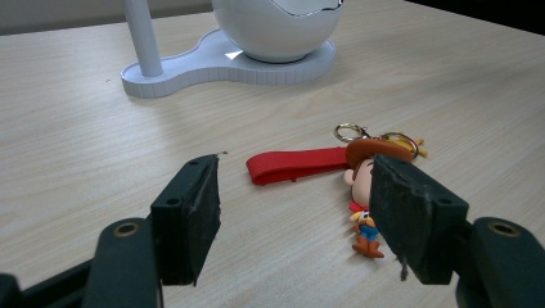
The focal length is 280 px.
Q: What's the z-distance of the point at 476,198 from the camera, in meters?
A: Roughly 0.186 meters from the viewpoint.
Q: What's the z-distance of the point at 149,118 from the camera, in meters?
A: Roughly 0.237 meters from the viewpoint.
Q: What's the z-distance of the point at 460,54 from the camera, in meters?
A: Roughly 0.388 meters from the viewpoint.
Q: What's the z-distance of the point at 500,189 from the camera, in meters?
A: Roughly 0.193 meters from the viewpoint.
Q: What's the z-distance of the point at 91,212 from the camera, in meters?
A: Roughly 0.162 meters from the viewpoint.
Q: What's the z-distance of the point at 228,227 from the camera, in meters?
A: Roughly 0.158 meters from the viewpoint.
